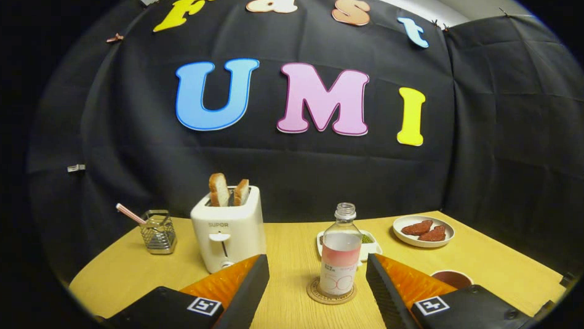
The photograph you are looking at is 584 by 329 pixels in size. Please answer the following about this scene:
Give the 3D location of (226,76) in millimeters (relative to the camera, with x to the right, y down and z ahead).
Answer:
(-249, -366, 648)

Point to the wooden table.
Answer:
[298, 328]

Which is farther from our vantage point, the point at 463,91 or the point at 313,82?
the point at 463,91

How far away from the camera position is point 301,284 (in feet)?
1.019

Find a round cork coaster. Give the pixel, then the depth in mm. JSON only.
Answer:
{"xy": [331, 299], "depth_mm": 263}

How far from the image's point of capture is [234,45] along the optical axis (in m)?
0.641

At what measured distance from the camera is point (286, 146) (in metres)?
0.693

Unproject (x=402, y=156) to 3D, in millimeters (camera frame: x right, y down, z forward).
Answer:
(479, -48, 785)

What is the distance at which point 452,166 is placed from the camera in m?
0.871

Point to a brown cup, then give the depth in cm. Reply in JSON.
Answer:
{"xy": [452, 278], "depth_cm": 17.8}

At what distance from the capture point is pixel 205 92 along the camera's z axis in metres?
0.638

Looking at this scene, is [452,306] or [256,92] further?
[256,92]

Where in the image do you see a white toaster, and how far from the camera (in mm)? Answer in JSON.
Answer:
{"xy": [228, 234], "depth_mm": 296}

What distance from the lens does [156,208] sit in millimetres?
628

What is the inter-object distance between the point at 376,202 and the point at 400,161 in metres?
0.236

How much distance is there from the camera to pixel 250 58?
25.78 inches

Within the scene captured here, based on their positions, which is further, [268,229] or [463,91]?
[463,91]

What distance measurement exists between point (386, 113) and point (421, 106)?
0.770 ft

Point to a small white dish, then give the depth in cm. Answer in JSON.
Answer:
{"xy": [370, 246], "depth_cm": 41.9}

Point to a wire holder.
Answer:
[158, 231]

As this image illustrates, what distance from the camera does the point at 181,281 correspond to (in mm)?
276

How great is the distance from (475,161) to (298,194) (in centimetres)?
95.1

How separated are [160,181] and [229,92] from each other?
1.424 feet
